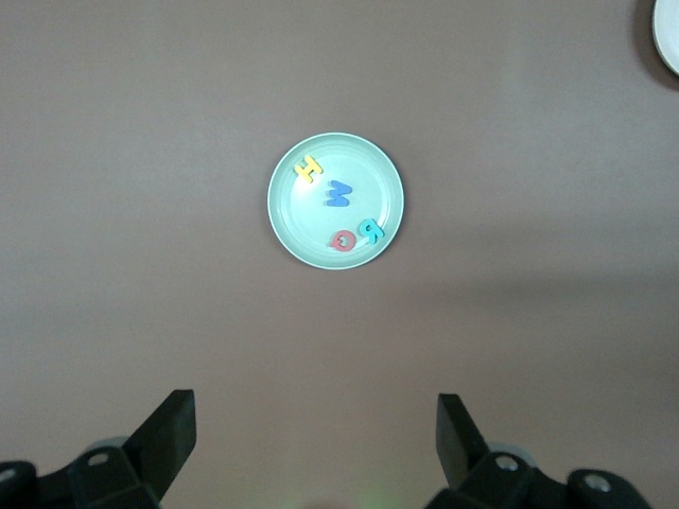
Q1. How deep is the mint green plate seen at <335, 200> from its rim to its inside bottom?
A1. 1.8 cm

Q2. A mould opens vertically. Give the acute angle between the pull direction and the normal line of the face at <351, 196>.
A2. 2 degrees

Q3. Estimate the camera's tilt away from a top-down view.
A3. 9 degrees

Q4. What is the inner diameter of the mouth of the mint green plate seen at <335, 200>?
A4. 18.7 cm

